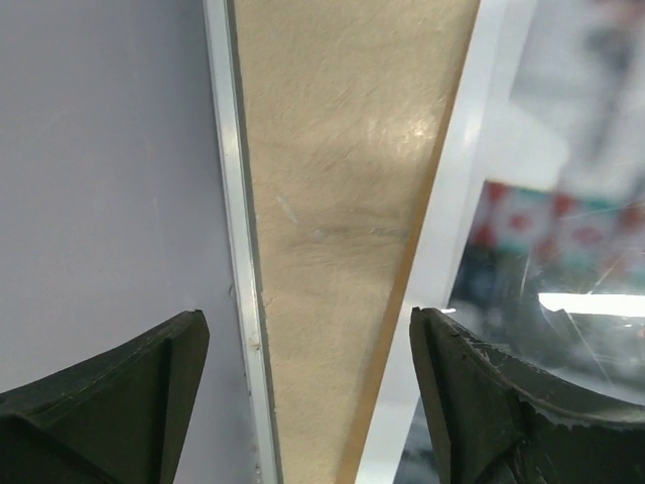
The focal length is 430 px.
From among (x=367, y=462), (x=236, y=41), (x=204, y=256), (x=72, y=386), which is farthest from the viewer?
(x=204, y=256)

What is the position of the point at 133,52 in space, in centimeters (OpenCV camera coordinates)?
(-7.7, -7.7, 17.9)

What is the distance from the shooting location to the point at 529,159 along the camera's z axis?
144 millimetres

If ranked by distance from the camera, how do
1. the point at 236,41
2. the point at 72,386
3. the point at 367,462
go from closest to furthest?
the point at 72,386 < the point at 236,41 < the point at 367,462

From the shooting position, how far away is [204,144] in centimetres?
21.1

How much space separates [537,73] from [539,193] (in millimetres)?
39

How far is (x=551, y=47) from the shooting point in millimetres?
134

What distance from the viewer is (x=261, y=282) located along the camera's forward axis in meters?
0.200

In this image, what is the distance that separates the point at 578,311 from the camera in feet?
0.499

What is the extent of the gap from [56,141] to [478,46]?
0.149 metres

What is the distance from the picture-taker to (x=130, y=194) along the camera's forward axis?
0.615 feet

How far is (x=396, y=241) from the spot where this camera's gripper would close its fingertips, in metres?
0.048

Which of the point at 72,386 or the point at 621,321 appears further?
the point at 621,321

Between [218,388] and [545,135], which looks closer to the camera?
[545,135]

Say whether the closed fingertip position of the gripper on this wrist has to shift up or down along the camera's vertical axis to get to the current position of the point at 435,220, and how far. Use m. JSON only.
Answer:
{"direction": "up", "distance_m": 0.034}

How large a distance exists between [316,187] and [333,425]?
115 millimetres

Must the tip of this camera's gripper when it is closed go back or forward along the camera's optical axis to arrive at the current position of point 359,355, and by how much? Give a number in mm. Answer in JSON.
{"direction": "forward", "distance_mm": 43}

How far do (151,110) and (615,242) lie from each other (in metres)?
0.189

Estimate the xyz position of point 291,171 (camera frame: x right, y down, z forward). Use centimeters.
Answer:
(-1.2, -2.9, 17.8)

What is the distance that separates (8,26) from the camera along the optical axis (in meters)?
0.136

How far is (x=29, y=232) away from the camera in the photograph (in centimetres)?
14.7

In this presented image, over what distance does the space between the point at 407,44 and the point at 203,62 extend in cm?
9.1

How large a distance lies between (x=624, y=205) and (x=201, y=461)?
227 mm

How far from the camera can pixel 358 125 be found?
163 millimetres

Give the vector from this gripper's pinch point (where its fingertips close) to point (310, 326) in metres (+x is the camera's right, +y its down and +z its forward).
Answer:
(-0.001, 0.012, 0.048)

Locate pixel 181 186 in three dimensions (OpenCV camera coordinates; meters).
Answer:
(-0.067, -0.027, 0.210)

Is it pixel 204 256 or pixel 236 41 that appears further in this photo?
pixel 204 256
